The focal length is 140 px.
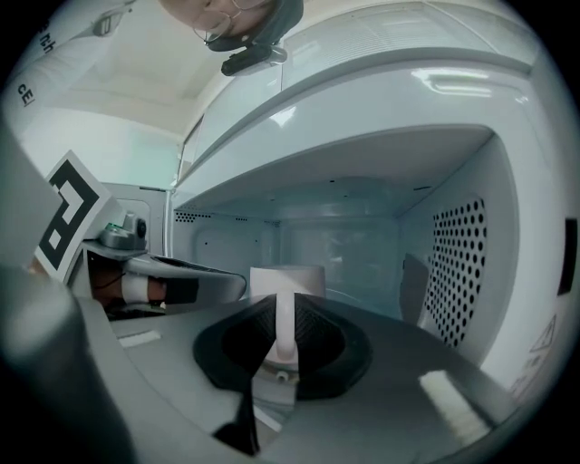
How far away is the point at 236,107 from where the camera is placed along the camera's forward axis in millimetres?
731

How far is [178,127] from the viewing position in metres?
1.796

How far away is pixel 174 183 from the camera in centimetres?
190.4

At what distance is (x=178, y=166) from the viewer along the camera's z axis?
6.271 feet

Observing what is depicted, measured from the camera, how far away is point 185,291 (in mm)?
84

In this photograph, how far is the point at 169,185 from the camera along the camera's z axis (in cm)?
183.9

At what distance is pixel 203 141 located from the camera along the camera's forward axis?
1.120 m
